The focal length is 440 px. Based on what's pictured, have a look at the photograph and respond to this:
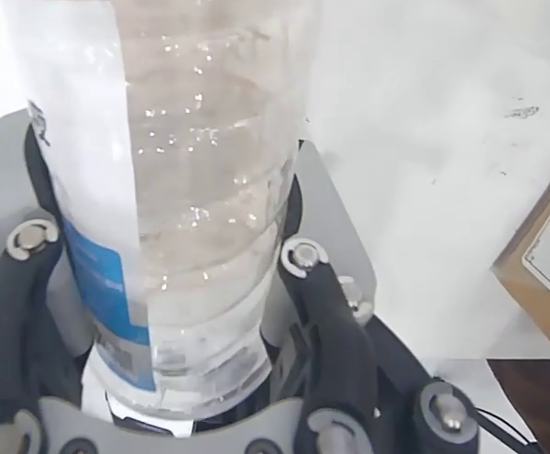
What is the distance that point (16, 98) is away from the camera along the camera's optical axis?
12.0 cm

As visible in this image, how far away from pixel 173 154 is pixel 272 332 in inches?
1.89

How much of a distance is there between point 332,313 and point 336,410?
0.067 ft

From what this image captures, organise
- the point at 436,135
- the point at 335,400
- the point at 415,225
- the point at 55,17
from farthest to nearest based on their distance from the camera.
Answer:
1. the point at 415,225
2. the point at 436,135
3. the point at 335,400
4. the point at 55,17

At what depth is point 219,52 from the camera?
66mm

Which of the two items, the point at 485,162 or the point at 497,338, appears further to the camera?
the point at 497,338

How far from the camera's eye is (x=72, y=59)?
5.8 cm

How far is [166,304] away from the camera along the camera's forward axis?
0.092 metres

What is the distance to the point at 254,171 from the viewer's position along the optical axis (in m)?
0.085

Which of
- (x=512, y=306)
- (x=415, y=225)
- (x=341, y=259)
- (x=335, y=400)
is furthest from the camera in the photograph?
(x=512, y=306)

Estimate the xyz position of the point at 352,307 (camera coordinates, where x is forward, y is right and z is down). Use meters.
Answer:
(0.093, 0.014, 0.015)

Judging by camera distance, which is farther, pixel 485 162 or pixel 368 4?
pixel 485 162

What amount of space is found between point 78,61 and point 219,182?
3.3 cm

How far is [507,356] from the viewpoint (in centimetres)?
29.3

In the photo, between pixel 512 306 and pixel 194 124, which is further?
pixel 512 306

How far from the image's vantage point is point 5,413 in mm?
63

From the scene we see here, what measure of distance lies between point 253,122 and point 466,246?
0.550ft

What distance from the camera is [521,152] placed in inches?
7.47

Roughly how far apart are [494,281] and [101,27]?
232mm

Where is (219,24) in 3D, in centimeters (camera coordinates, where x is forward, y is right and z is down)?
(6.4, -0.8, -3.1)

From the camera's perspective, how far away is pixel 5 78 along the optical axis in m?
0.114

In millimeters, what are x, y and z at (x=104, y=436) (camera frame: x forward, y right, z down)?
(63, -24, 30)

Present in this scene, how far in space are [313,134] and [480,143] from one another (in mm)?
68
